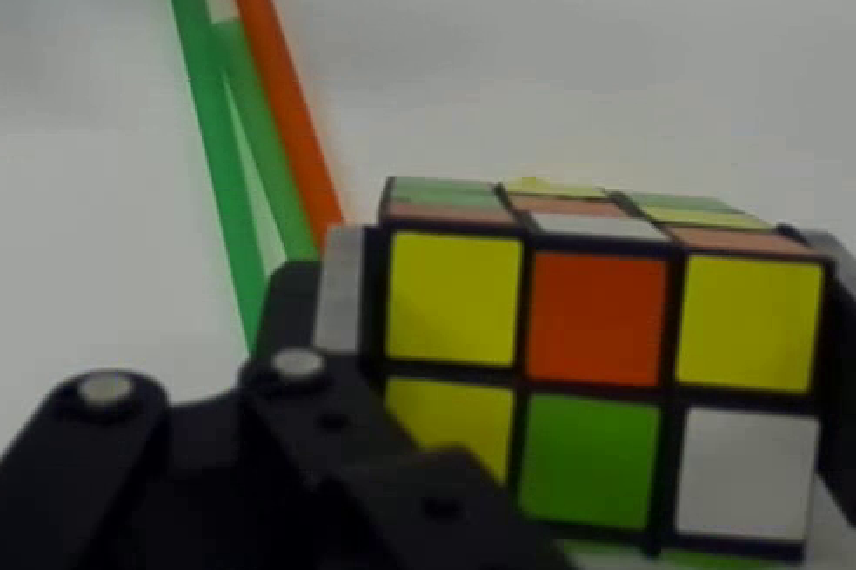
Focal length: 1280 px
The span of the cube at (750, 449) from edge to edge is 1.6 centimeters.
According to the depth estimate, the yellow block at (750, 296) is 15.2 centimeters from the camera.
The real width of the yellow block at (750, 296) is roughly 1.6 centimeters.
